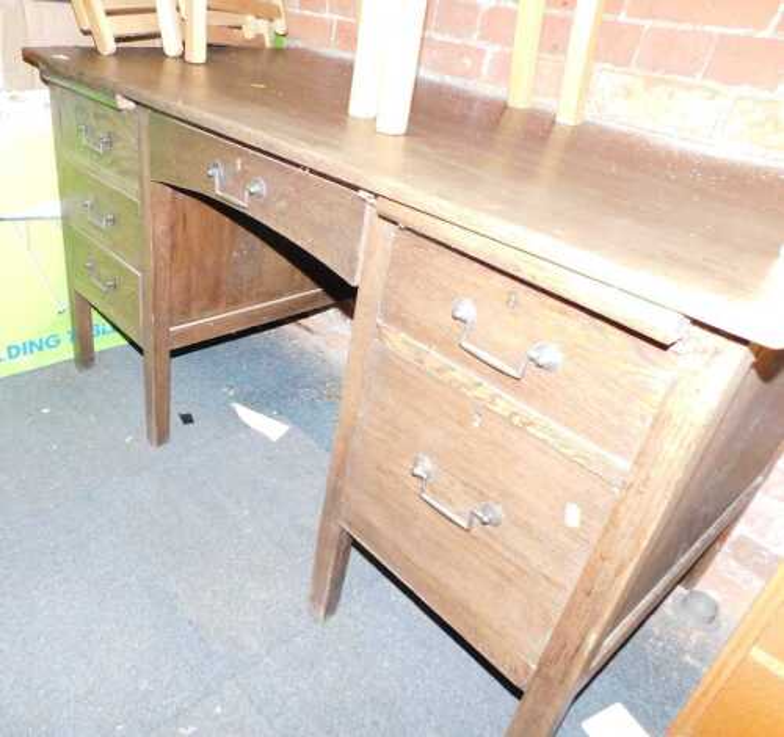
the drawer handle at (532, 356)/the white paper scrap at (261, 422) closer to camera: the drawer handle
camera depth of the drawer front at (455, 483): 1.055 metres
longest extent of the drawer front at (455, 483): 0.385 metres
